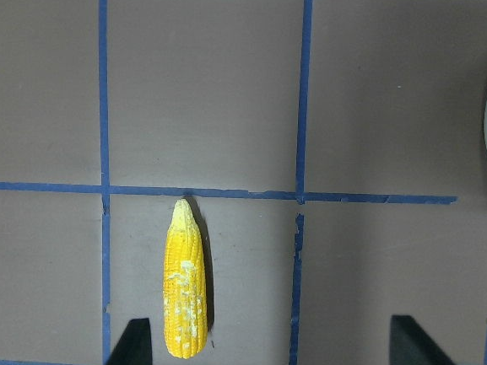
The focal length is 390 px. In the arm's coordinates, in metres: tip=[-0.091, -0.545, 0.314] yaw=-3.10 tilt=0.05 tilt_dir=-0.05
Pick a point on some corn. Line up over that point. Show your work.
Corn: at (185, 289)
Spot straight below the gripper: (261, 206)
Offset right in the picture ~ -0.090 m
Offset up in the picture ~ -0.093 m
Picture right, in the arm's axes = (cos(yaw), sin(yaw)) = (cos(-3.10), sin(-3.10)) = (-0.999, -0.042)
Picture up, in the arm's axes = (-sin(yaw), cos(yaw)) = (0.042, -0.999)
Move = offset right * picture right + offset up * picture up = -0.090 * (-0.999, -0.042) + (-0.093) * (0.042, -0.999) = (0.086, 0.097) m
New position = tip + move = (-0.091, -0.545) + (0.086, 0.097) = (-0.005, -0.448) m
Distance to move = sqrt(0.086**2 + 0.097**2) = 0.130 m
Lined up before the move (within 0.02 m)? 0.130 >= 0.02, so no
